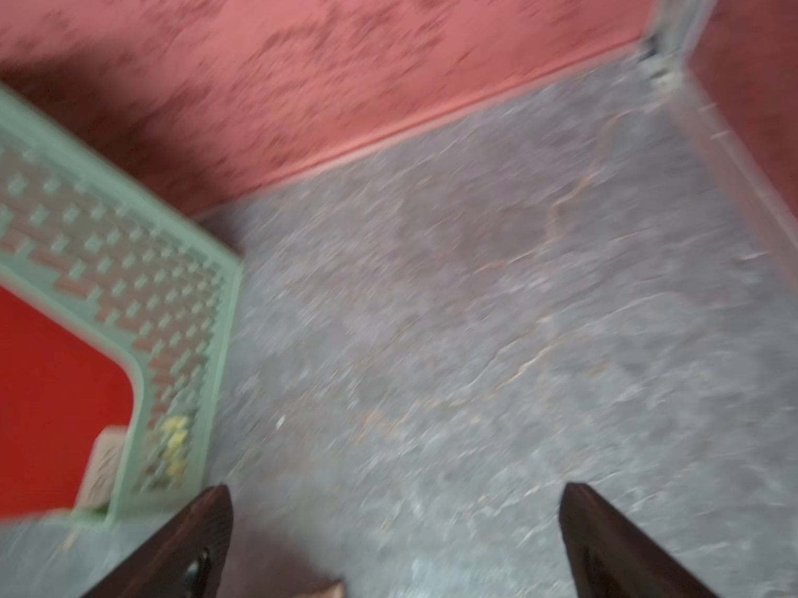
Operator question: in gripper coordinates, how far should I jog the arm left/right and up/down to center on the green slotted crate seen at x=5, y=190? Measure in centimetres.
25 cm to the left, 5 cm up.
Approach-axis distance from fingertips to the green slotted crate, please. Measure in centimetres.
17 cm.
